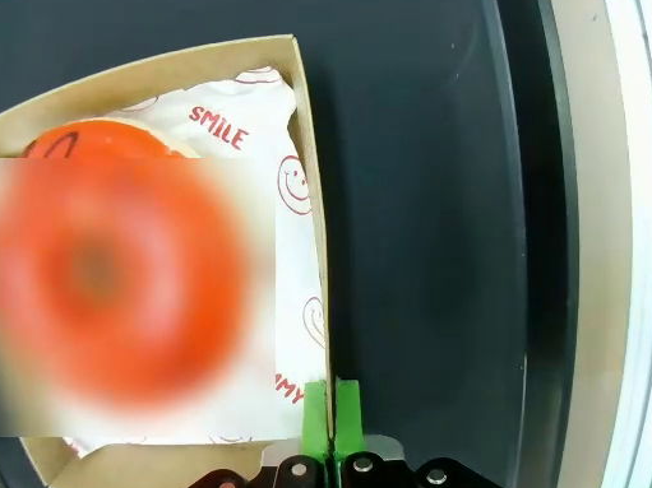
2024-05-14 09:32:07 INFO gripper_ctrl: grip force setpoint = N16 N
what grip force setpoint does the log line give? The grip force setpoint is N16 N.
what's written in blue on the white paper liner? The print is red, not blue; it includes "SMILE".
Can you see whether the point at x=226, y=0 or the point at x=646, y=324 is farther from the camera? point at x=646, y=324
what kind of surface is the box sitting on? a smooth, dark surface
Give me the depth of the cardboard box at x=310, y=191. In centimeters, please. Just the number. 13.3
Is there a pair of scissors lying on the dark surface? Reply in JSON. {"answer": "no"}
